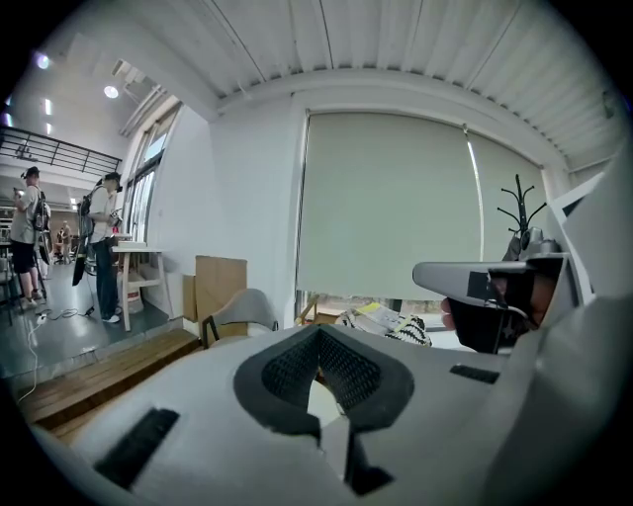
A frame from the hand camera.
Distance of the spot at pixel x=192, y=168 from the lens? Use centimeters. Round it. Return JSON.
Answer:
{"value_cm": 129}
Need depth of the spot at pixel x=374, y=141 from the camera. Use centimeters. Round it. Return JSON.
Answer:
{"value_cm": 111}
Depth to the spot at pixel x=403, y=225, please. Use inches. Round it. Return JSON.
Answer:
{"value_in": 43}
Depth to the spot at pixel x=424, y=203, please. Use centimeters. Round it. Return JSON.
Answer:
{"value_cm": 105}
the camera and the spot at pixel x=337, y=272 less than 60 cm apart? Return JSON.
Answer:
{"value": false}
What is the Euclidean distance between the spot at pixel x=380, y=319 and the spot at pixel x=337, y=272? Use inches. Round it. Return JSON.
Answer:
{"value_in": 22}
